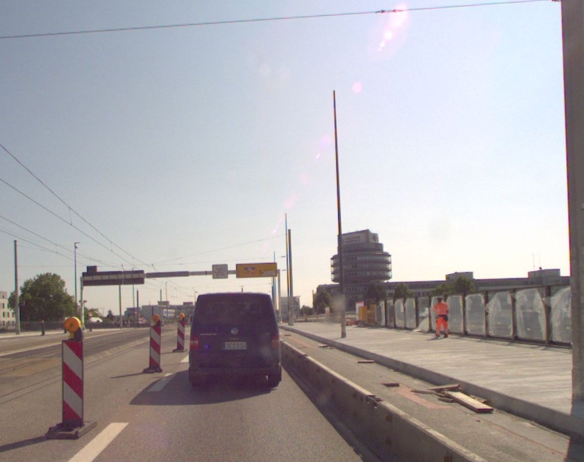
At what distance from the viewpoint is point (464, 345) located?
692 inches

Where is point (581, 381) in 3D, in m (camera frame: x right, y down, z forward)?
(4.10, 2.17, 7.87)

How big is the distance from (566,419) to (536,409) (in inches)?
27.3

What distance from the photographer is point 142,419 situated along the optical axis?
698 centimetres

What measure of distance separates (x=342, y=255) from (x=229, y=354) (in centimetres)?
1706

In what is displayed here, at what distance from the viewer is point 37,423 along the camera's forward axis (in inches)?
255

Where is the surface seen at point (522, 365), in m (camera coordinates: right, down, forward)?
(4.95, 2.94, 11.84)

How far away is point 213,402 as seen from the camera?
27.3ft

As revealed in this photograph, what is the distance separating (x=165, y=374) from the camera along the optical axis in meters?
12.2

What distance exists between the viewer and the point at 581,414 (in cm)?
689

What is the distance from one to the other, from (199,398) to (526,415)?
514cm

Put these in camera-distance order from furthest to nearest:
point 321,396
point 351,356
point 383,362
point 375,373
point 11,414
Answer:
point 351,356 → point 383,362 → point 375,373 → point 321,396 → point 11,414

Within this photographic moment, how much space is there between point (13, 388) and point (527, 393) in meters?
9.18

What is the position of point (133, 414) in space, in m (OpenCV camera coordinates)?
(-2.41, 2.70, 7.37)

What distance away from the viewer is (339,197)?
26.6 metres

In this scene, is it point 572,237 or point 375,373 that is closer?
point 572,237

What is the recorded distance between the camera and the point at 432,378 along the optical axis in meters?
11.7

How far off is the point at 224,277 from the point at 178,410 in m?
66.5

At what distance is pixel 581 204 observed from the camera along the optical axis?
829 centimetres

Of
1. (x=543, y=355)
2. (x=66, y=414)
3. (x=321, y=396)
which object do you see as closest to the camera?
(x=66, y=414)

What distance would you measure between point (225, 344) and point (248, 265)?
6470cm

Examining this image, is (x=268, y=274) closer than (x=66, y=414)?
No

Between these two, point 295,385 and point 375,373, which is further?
point 375,373
